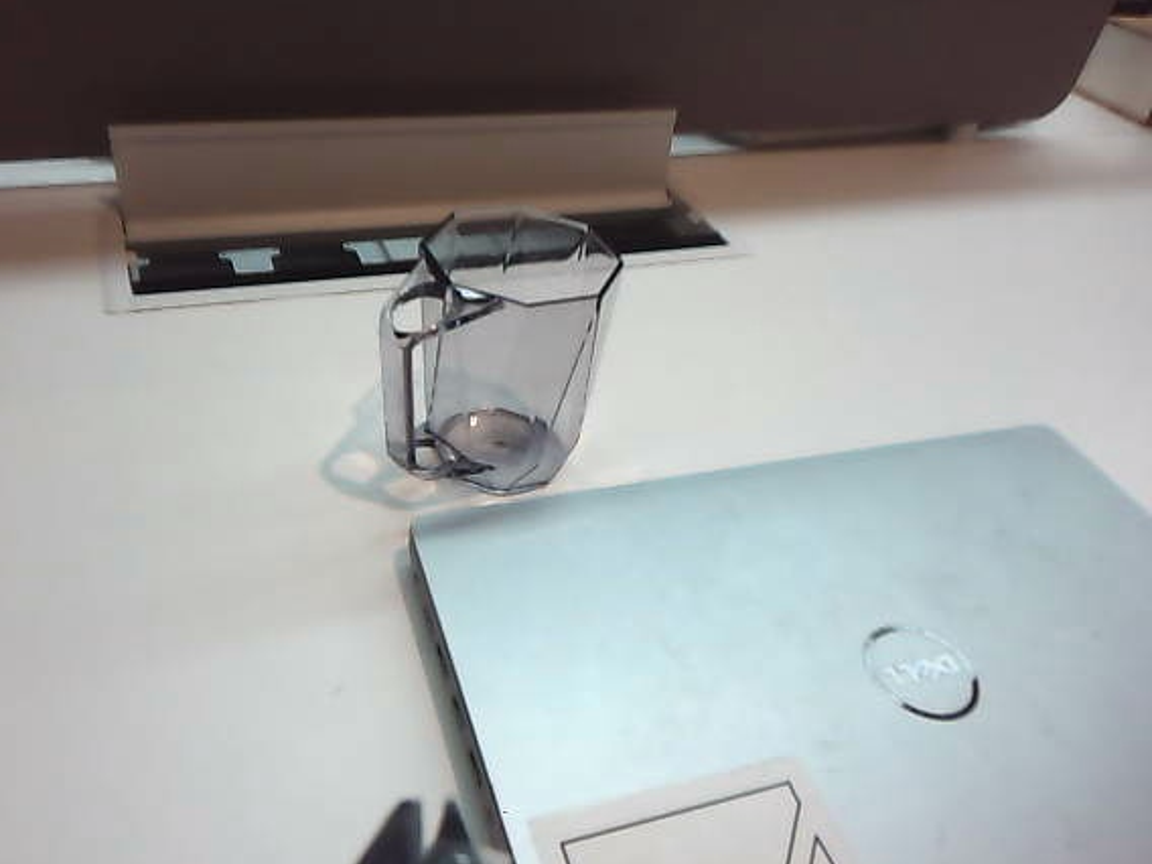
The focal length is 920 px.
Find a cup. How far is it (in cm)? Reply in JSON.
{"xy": [499, 351], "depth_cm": 35.5}
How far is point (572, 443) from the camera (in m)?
0.408
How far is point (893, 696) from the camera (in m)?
0.323
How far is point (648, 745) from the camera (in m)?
0.296
